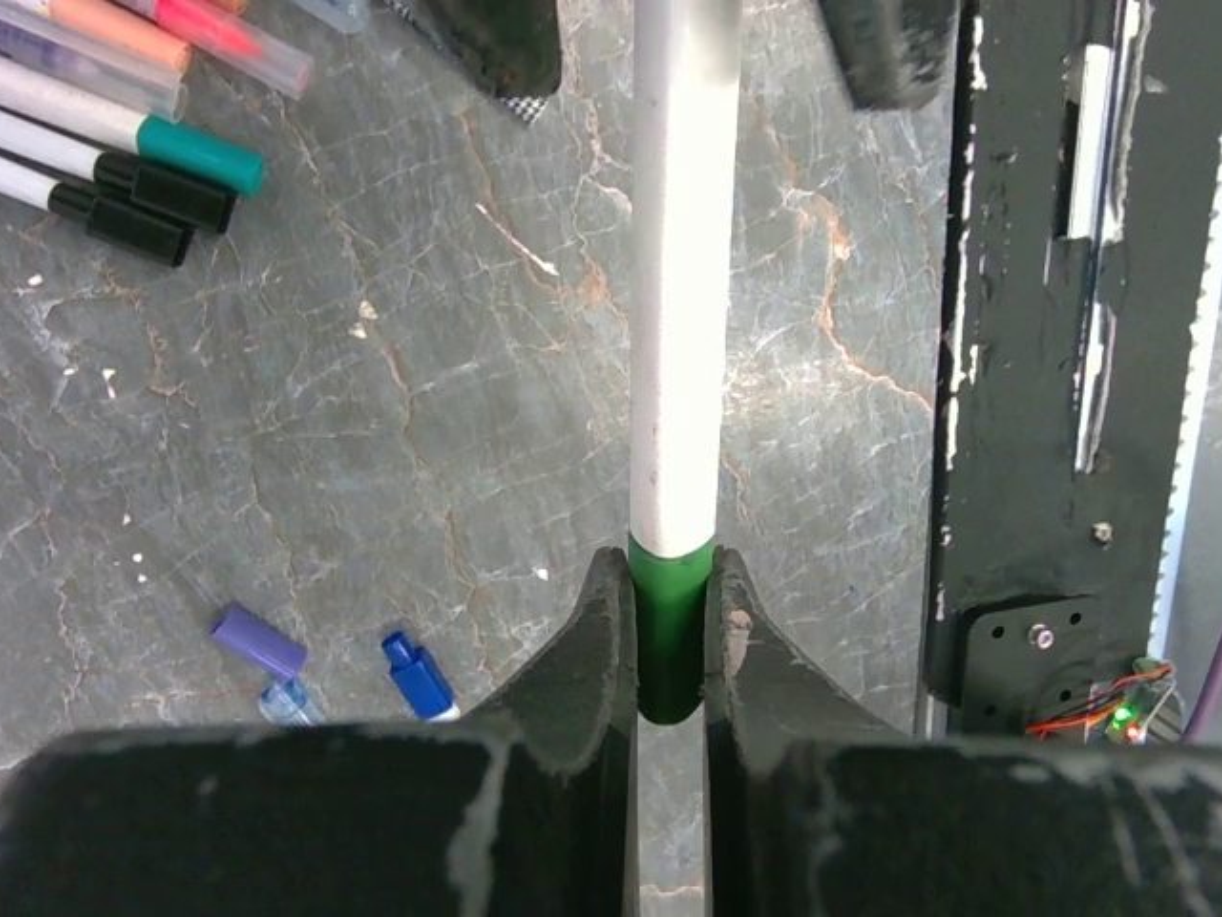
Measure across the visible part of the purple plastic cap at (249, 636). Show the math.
Real span ≈ 2.9 cm
Edge pixels: (222, 619), (298, 667)
Span in the image = √((298 - 222)² + (667 - 619)²) = 90 px
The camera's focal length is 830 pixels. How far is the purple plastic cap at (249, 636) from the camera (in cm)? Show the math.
Depth = focal length × real span / span in the image = 830 × 2.9 / 90 = 26.7 cm
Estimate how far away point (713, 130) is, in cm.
9.5
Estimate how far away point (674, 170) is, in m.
0.096
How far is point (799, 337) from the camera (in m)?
0.307
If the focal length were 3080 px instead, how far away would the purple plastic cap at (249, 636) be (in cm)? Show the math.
Depth = focal length × real span / span in the image = 3080 × 2.9 / 90 = 99.2 cm
